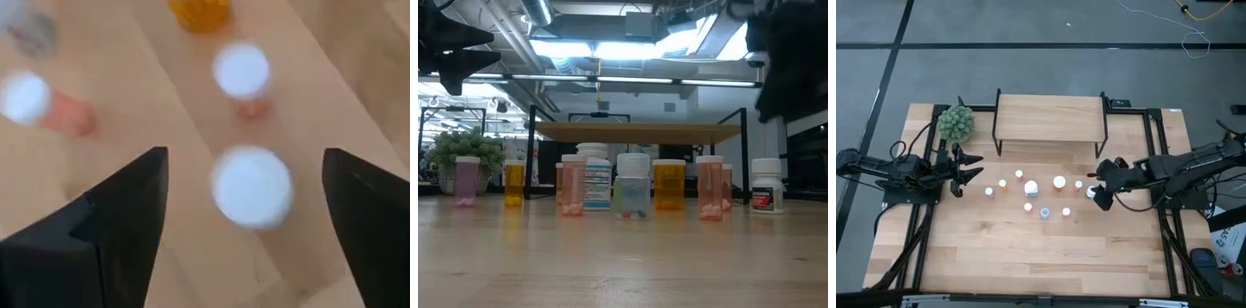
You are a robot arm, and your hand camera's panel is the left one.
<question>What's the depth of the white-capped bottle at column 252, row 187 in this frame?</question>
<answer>The depth is 16.1 cm.</answer>
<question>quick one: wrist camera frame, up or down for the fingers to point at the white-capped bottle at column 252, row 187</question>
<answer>Move the hand down.</answer>
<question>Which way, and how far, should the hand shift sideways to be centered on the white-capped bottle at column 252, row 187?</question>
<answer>Best guess: 0.7 cm to the right.</answer>
